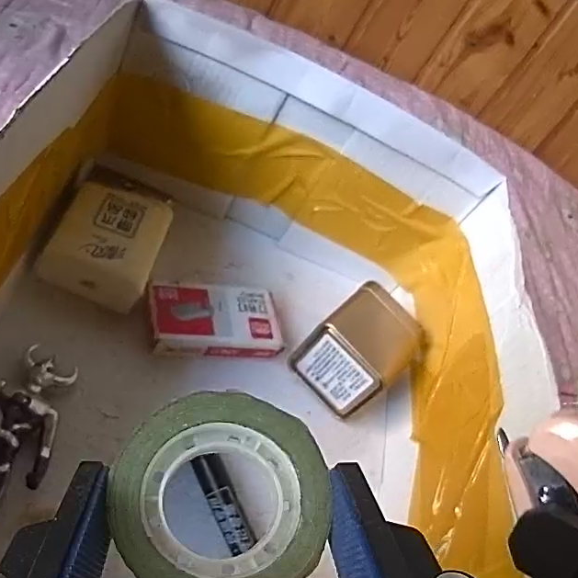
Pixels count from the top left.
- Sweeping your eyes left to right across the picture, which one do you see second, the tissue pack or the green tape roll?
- The green tape roll.
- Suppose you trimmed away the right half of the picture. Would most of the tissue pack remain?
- Yes.
